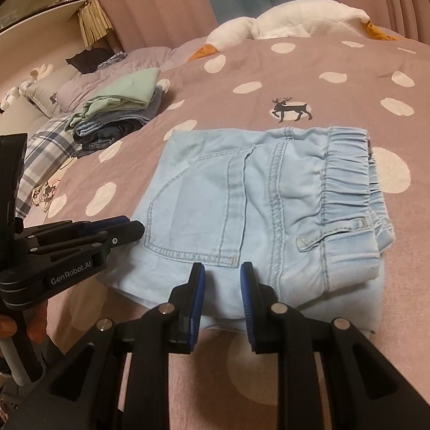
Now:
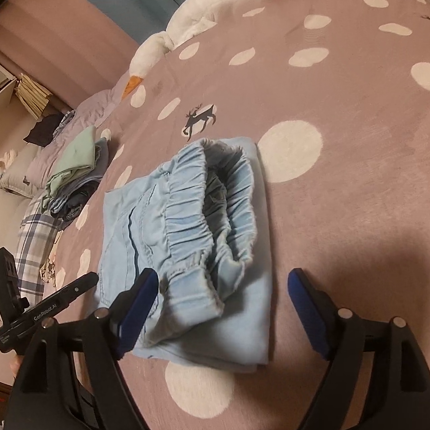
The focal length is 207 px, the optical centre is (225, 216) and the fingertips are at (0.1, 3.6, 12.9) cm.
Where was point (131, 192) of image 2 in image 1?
[229, 138]
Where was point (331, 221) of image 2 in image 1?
[417, 233]
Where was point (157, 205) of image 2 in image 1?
[310, 162]
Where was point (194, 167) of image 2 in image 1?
[359, 148]
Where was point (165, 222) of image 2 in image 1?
[323, 180]
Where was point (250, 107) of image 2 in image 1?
[348, 122]
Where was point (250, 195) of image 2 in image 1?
[380, 190]
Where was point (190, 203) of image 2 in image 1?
[356, 174]
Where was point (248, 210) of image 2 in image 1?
[381, 200]
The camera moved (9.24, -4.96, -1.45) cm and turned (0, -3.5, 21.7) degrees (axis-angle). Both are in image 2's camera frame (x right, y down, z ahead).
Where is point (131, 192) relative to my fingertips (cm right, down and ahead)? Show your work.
Match in image 1: (229, 138)
Lens distortion: too large to triangulate
Depth by eye: about 22.2 cm
Right of the camera: about -11.0 cm
Down from the camera: about -2.8 cm
From the fingertips = (right, down, depth) - fingertips = (-11.0, -2.8, 22.2) - (0.1, 3.6, 12.9) = (-11.1, -6.4, 9.3) cm
Is that point where the fingertips would close? no
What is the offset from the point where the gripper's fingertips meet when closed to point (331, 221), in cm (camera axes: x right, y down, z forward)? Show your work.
Match in image 1: (417, 233)
Lens distortion: too large to triangulate
Depth by eye: about 11.7 cm
Right of the camera: about 6.7 cm
Down from the camera: about 0.3 cm
From the fingertips = (right, down, depth) - fingertips = (6.7, 0.3, 11.7) - (0.1, 3.6, 12.9) = (6.6, -3.3, -1.2) cm
Is that point where the fingertips would close? no
